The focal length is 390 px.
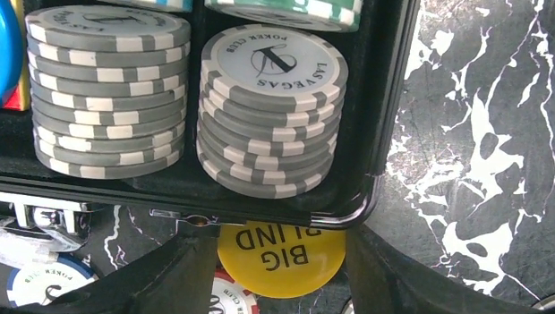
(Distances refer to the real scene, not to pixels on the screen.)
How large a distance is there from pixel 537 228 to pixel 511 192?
0.020 m

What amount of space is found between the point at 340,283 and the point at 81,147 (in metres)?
0.110

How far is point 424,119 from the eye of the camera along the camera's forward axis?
137 millimetres

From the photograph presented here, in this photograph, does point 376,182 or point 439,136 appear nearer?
point 376,182

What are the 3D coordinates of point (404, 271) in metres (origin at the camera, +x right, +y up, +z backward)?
(0.030, -0.027, -0.090)

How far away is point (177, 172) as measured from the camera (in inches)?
4.12

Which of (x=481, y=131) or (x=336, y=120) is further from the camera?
(x=481, y=131)

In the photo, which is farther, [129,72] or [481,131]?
[481,131]

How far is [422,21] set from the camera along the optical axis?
12.9 centimetres

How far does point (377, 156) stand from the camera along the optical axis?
0.105m

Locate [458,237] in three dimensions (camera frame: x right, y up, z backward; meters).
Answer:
(0.072, -0.032, -0.149)

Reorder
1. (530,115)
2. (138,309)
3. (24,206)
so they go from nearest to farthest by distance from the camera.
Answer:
(138,309)
(24,206)
(530,115)

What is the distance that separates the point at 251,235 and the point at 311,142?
5.4cm

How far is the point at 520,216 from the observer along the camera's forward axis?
146 mm

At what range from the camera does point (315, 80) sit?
0.333ft

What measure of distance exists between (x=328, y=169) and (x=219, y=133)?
3.2 centimetres

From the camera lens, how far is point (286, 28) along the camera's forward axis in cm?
11.8

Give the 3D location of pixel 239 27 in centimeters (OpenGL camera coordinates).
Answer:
(-1.1, 3.8, -11.5)

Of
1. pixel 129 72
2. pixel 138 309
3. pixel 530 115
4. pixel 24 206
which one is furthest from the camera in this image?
pixel 530 115

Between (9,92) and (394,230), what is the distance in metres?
0.134

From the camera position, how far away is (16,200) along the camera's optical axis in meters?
0.112

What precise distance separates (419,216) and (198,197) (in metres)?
0.088

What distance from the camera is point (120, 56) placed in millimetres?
91
